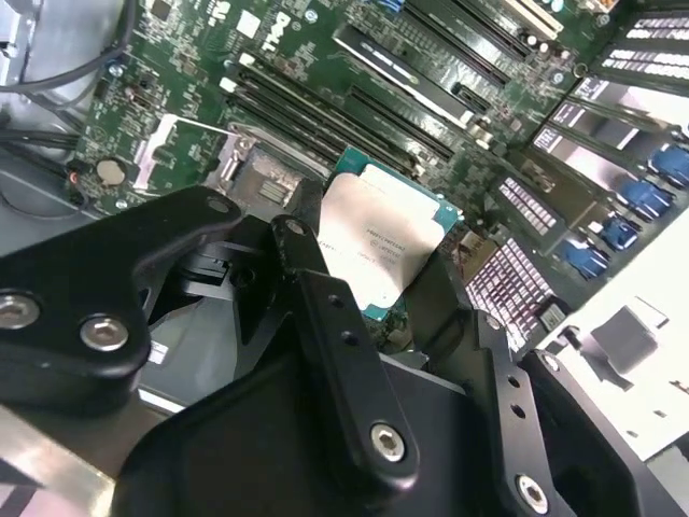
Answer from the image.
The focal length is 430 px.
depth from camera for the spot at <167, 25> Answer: About 28.3 cm.
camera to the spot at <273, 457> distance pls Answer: Around 6.0 cm.
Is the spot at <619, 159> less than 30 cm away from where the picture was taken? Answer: Yes
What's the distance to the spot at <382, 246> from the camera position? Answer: Its depth is about 14.6 cm.
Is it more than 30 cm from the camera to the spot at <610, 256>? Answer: No
